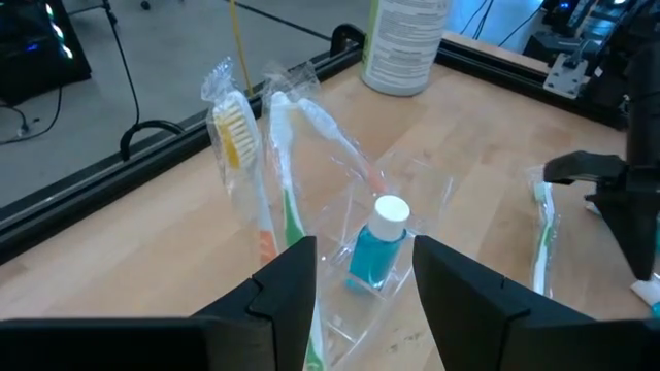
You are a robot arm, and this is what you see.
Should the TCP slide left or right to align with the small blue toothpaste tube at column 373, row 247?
My answer: right.
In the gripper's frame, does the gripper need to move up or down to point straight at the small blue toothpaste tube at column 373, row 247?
Shift down.
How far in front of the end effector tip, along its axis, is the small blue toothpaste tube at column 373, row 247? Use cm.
10.0cm along the approach axis.
